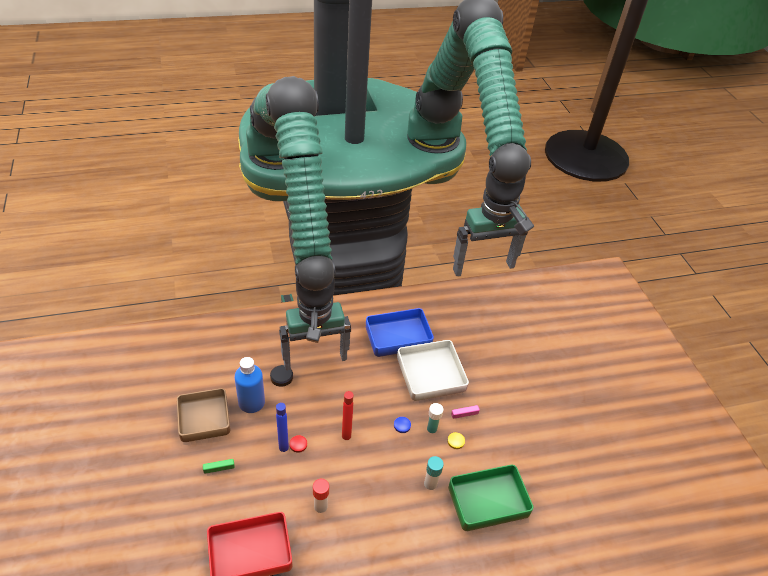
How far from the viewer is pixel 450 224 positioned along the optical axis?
3092 millimetres

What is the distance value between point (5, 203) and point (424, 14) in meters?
2.910

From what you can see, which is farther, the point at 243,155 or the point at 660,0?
the point at 660,0

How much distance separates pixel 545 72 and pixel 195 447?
137.73 inches

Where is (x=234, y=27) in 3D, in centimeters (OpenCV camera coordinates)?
(-93.9, -163.6, 425.9)

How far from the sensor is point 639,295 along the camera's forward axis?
1749 millimetres

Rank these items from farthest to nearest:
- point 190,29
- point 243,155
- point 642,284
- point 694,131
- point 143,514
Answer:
point 190,29 > point 694,131 > point 642,284 > point 243,155 > point 143,514

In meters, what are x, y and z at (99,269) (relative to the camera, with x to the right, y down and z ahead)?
(-1.152, -0.075, 2.746)

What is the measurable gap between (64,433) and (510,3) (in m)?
3.649

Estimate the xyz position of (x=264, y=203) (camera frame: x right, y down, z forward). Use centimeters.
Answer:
(-54.7, -38.7, 310.3)

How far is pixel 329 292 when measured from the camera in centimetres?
128.4

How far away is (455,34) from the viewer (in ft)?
4.435

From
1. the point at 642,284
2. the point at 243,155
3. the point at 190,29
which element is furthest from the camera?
the point at 190,29

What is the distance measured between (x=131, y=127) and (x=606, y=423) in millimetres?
2867

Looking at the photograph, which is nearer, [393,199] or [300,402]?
[300,402]

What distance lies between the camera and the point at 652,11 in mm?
3991

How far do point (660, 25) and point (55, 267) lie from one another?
3519mm

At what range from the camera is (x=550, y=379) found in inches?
60.70

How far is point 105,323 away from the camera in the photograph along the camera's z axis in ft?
8.388

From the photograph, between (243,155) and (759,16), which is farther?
(759,16)

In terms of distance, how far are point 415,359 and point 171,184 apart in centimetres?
202.3

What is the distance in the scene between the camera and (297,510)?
1.285 meters

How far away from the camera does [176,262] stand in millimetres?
2804
